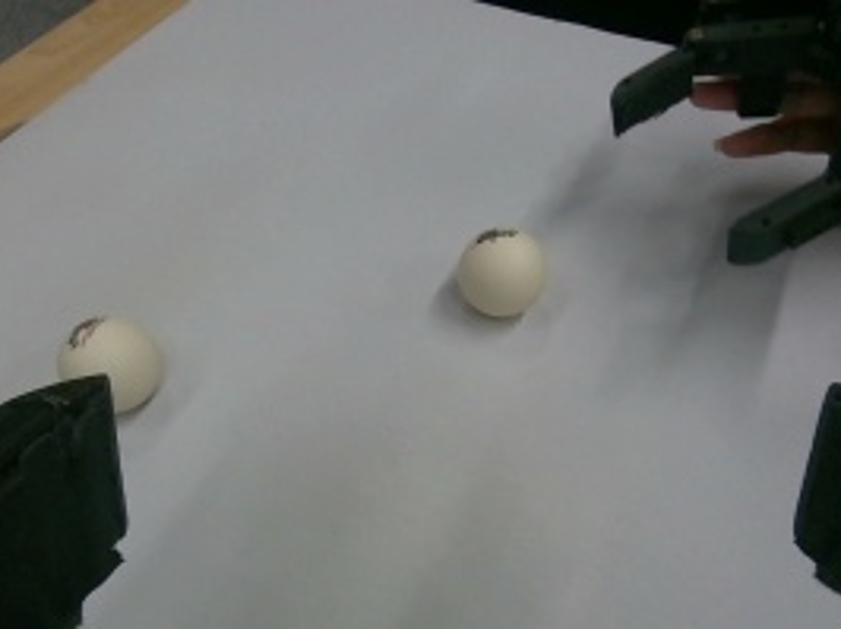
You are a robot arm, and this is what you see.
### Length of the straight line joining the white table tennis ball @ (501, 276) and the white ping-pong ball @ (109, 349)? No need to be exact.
0.16 m

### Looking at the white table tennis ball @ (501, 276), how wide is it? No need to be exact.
0.04 m

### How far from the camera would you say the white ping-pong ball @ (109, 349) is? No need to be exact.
0.27 m

